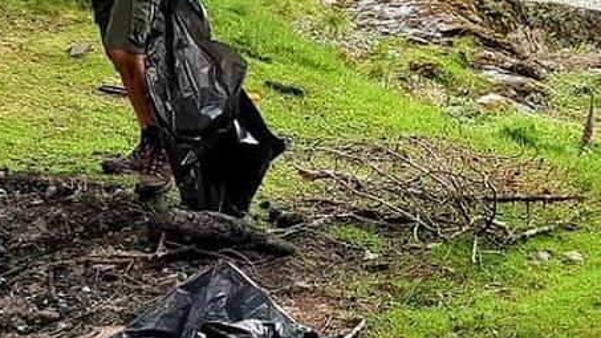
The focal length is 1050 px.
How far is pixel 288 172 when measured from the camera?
528 centimetres

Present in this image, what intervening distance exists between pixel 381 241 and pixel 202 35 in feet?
3.76

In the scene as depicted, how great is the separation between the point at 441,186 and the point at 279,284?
145 cm

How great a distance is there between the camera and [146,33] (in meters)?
4.45

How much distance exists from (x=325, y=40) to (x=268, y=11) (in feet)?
1.83

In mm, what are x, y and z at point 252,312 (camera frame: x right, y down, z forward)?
(-148, 444, 3277)

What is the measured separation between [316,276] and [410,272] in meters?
0.38

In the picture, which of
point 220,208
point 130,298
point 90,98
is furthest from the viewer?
point 90,98

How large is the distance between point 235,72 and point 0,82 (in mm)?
2527

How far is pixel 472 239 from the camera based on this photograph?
14.7 ft

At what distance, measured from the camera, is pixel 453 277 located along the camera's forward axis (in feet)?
13.5

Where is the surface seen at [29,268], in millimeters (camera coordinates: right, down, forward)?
(-990, 363, 3879)

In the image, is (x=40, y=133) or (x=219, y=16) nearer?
(x=40, y=133)

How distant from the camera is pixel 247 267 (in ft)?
13.2

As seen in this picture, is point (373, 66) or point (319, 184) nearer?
point (319, 184)

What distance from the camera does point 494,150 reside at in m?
6.15

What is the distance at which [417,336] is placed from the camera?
3.53 meters

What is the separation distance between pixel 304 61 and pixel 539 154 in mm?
2119

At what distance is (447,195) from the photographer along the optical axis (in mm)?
4921

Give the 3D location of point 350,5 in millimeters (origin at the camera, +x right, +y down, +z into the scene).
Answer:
(502, -1622, 10369)

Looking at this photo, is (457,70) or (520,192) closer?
(520,192)

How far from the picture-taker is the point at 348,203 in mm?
4851

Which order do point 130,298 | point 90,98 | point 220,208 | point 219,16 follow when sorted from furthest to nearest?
1. point 219,16
2. point 90,98
3. point 220,208
4. point 130,298
